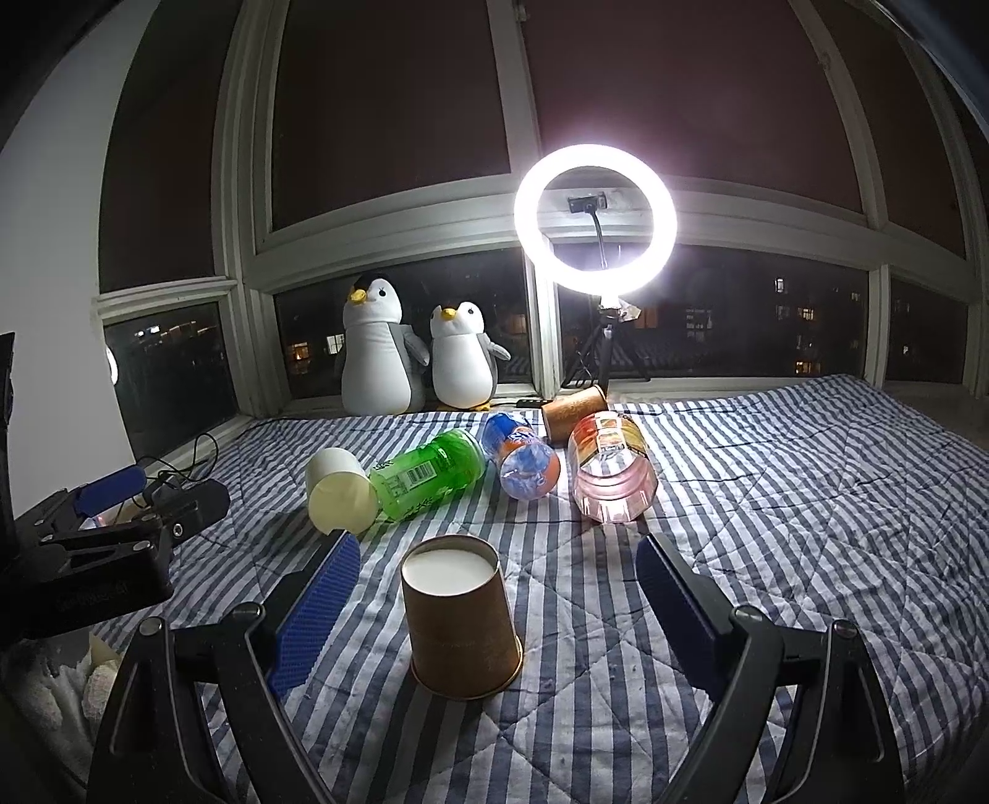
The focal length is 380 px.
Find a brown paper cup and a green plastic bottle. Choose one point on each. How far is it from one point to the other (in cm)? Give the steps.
Brown paper cup: at (465, 643), depth ≈ 17.6 cm
Green plastic bottle: at (424, 475), depth ≈ 38.6 cm
Difference across the image ≈ 8.6 cm
Depth difference = 38.6 - 17.6 = 21.0 cm
Straight-line distance = √(difference across the image² + depth difference²) = √(8.6² + 21.0²) = 22.7 cm
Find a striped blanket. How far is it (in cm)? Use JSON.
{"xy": [760, 498], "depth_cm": 33.0}
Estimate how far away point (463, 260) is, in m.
0.731
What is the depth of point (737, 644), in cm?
6.0
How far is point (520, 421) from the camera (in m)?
0.456
